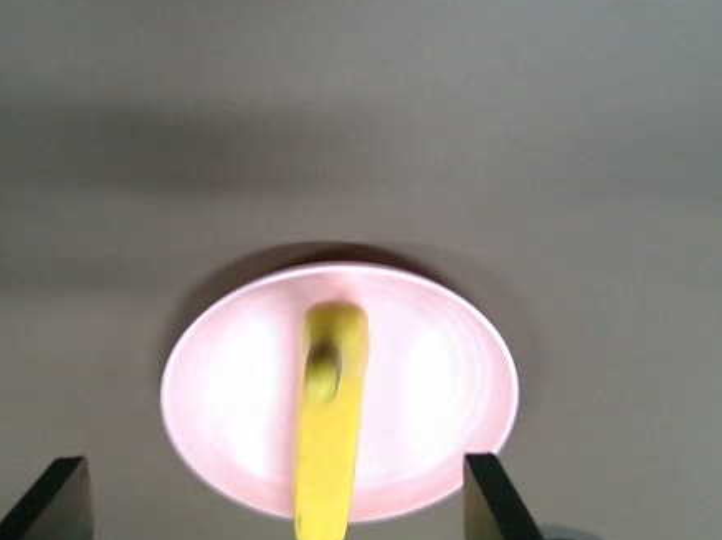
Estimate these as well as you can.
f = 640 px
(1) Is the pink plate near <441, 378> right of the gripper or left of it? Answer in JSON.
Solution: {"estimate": "right"}
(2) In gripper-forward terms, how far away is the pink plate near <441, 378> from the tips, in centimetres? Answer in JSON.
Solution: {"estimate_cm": 19}
